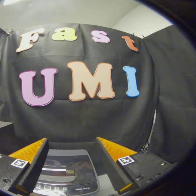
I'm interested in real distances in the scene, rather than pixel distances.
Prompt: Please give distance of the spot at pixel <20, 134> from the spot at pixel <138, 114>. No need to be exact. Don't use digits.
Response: one hundred three centimetres

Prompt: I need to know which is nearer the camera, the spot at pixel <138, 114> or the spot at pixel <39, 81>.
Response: the spot at pixel <39, 81>

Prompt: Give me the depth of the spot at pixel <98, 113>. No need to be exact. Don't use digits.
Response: sixty-nine centimetres

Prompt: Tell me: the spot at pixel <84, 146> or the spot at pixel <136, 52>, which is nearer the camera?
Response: the spot at pixel <84, 146>

